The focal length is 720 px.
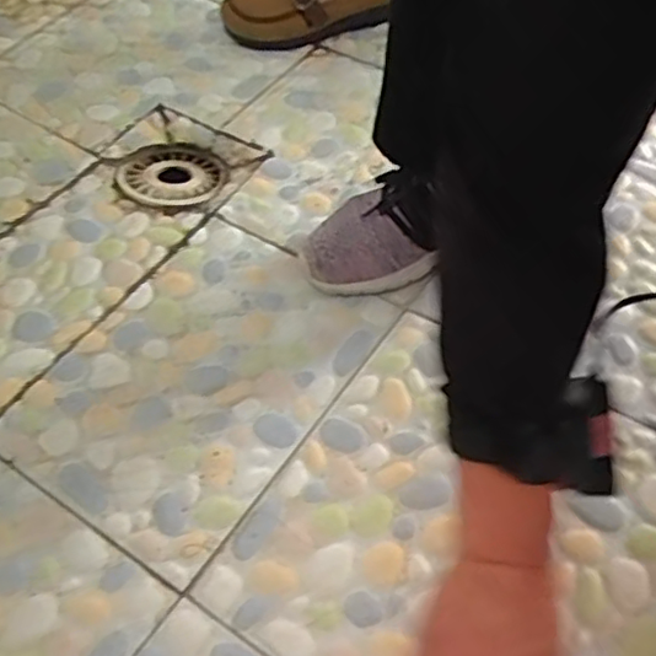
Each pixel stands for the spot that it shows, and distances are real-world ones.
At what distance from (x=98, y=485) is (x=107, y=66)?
56.8cm

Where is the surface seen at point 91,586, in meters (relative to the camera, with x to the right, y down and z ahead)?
(-0.164, 0.179, 0.492)

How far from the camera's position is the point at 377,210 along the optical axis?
0.64 m

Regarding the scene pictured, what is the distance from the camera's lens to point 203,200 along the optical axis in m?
0.74

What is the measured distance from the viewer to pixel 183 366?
605 millimetres

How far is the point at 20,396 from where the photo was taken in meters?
0.59

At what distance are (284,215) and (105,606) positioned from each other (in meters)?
0.40

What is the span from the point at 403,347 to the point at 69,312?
300 mm

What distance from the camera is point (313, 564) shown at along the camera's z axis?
501 mm

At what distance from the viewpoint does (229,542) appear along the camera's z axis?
1.670ft

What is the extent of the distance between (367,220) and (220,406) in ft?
0.68

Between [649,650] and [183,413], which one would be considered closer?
[649,650]

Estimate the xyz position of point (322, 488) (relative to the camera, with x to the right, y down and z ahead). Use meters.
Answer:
(-0.004, 0.120, 0.536)

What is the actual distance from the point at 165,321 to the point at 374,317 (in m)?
0.18

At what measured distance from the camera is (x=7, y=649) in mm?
466

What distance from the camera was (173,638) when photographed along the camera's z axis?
470 millimetres

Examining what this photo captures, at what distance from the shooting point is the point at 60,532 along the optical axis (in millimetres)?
515

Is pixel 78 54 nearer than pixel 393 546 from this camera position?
No

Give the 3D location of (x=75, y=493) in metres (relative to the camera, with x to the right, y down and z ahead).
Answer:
(-0.188, 0.123, 0.532)

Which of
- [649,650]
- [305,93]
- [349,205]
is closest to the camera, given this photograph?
[649,650]

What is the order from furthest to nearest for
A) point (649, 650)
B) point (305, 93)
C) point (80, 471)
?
point (305, 93) → point (80, 471) → point (649, 650)

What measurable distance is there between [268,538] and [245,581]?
0.111 feet
